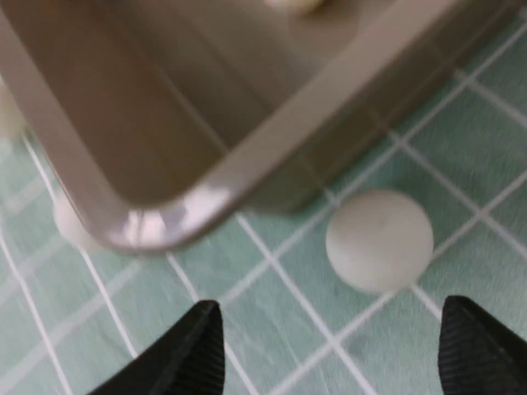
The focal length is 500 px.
Am I right that the ball at x=379, y=241 is wider than 0.02m? Yes or no? yes
What's the z-distance of the ball at x=379, y=241 from the camera, in meters? No need to be exact. Leave out the unit. 0.19
